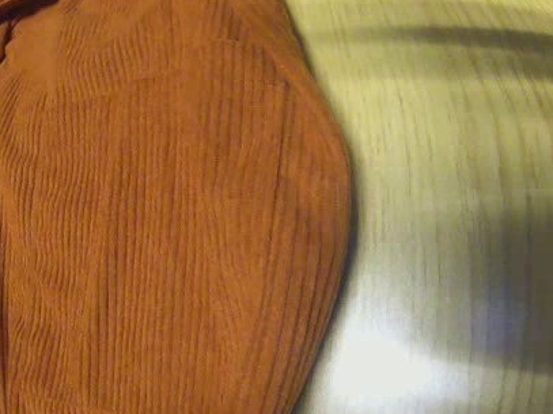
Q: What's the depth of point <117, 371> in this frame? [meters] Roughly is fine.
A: Maybe 0.13 meters.
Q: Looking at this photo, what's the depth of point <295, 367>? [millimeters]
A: I'd estimate 113 millimeters.
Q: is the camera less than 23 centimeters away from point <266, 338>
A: Yes
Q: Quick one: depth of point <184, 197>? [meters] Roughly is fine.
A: Point <184, 197> sits about 0.15 meters away.
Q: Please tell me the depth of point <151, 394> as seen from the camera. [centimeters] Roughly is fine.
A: 12 centimeters from the camera.
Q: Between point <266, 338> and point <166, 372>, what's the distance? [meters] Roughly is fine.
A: 0.04 meters or so.
